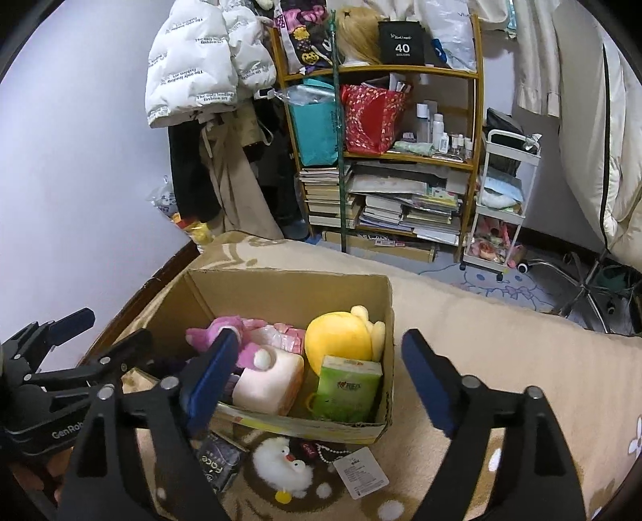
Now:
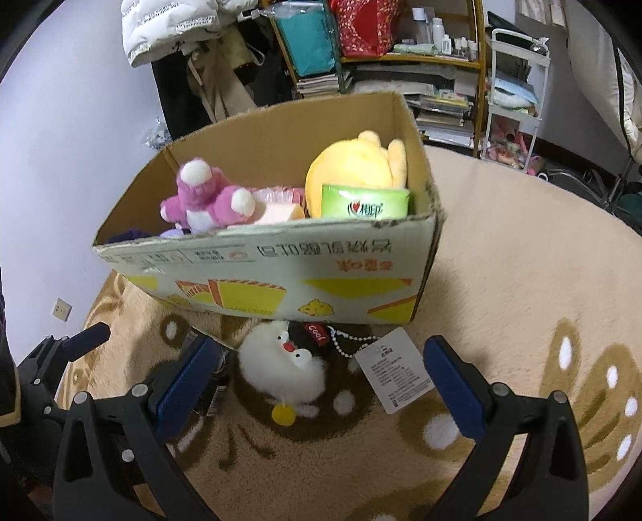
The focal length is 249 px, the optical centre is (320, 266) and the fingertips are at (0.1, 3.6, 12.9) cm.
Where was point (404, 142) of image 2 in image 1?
[385, 324]
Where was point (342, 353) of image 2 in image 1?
[324, 460]
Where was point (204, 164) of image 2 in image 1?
[234, 328]
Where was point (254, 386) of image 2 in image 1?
[265, 479]
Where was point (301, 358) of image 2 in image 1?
[298, 466]
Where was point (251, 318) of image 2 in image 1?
[258, 429]
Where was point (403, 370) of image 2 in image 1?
[365, 474]
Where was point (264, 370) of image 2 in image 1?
[273, 471]
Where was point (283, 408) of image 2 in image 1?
[283, 493]
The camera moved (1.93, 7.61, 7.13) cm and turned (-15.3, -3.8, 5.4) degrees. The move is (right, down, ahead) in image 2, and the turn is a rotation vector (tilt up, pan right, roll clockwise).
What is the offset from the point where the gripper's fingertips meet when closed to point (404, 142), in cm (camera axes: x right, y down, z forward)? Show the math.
Match in image 1: (385, 324)
Lens distortion: too large to triangulate
Estimated depth ≈ 15.1 cm
Right of the camera ≈ 5.9 cm
Down from the camera ≈ -8.7 cm
From the fingertips = (right, down, depth) - fingertips = (5.9, -8.7, 15.1) - (0.1, 3.6, 12.9) = (5.8, -12.3, 2.2) cm
Between the fingers? no
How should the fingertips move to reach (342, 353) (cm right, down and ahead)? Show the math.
Match in image 1: (324, 460)
Lens distortion: too large to triangulate
Estimated depth ≈ 16.9 cm
Right of the camera ≈ 1.6 cm
Down from the camera ≈ 6.2 cm
From the fingertips = (right, down, depth) - fingertips = (1.6, 6.2, 16.9) - (0.1, 3.6, 12.9) = (1.5, 2.6, 4.0) cm
Between the fingers? no
